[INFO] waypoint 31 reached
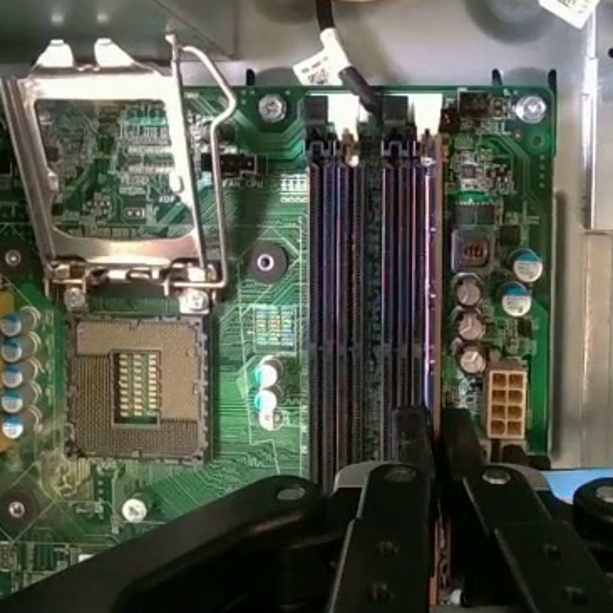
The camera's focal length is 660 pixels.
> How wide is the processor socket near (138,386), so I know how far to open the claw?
4.0 centimetres.
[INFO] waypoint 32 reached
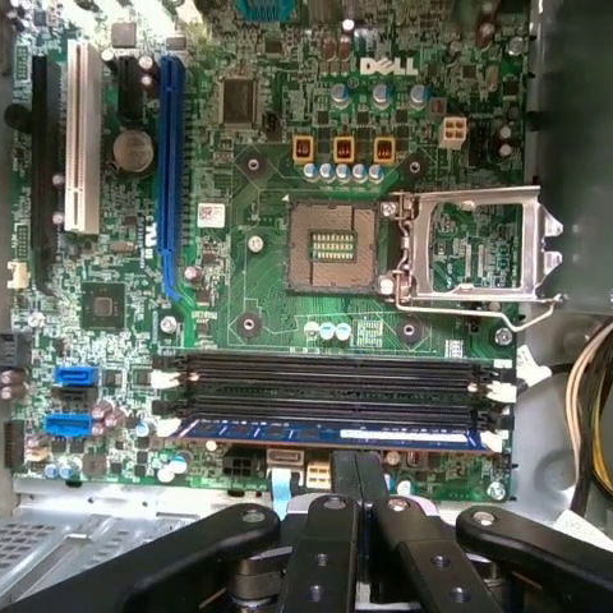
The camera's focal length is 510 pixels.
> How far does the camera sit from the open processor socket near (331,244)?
23.6 centimetres.
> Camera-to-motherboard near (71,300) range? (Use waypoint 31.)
19.0 centimetres.
